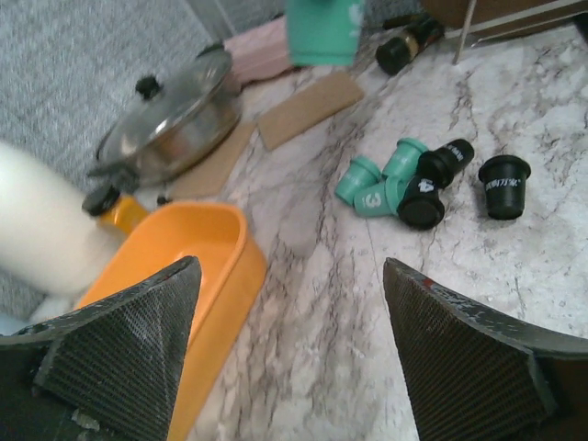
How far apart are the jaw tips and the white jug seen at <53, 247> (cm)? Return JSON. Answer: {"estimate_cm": 40.9}
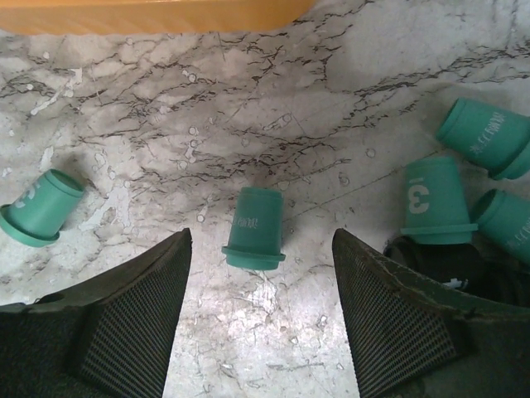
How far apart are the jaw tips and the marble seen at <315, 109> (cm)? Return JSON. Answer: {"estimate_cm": 9.1}
